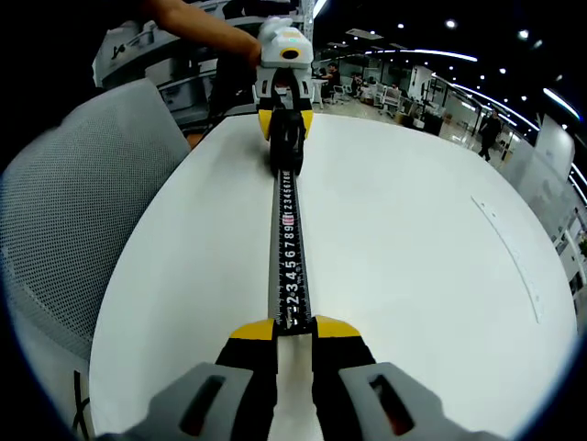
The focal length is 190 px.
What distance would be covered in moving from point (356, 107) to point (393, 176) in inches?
187.92

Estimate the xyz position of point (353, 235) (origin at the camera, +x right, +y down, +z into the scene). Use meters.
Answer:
(0.058, 0.009, 0.194)

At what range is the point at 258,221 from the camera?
0.202 m

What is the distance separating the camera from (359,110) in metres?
3.718

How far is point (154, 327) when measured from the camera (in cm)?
11.3

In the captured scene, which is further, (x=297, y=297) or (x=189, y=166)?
(x=189, y=166)

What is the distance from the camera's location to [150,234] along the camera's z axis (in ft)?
0.593

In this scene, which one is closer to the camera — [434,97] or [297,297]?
[297,297]

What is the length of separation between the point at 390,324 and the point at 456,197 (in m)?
0.299

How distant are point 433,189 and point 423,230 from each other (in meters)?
0.131

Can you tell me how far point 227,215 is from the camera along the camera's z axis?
20.8cm

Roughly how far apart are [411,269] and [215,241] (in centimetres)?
19.7

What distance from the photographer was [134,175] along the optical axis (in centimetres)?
21.8

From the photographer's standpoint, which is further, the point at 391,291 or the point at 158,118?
the point at 158,118

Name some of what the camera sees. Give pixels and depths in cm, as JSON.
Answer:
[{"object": "blade", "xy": [291, 249], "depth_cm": 16.6}]

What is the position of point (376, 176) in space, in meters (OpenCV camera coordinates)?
(0.126, -0.080, 0.284)

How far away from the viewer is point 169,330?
0.114 meters

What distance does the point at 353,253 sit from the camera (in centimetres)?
17.9
